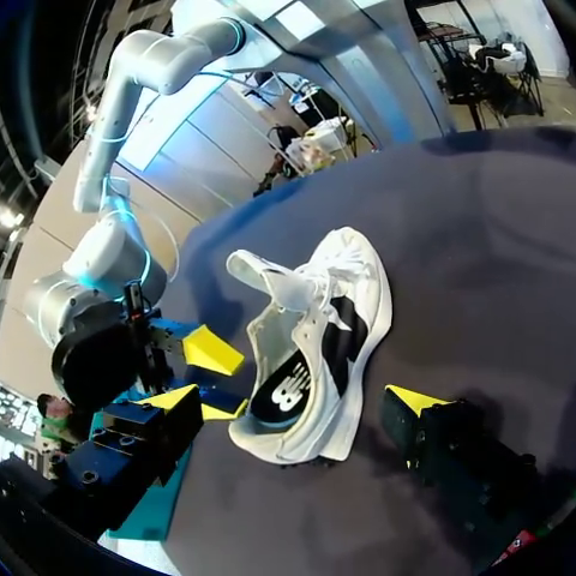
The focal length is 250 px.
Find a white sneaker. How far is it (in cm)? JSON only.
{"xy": [321, 329], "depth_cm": 21.9}
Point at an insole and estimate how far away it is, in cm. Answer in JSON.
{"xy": [277, 405], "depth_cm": 21.7}
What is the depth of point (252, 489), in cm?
27.3
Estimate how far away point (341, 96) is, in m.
0.621
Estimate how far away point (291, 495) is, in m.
0.238
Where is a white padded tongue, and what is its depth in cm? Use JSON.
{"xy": [288, 288], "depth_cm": 19.4}
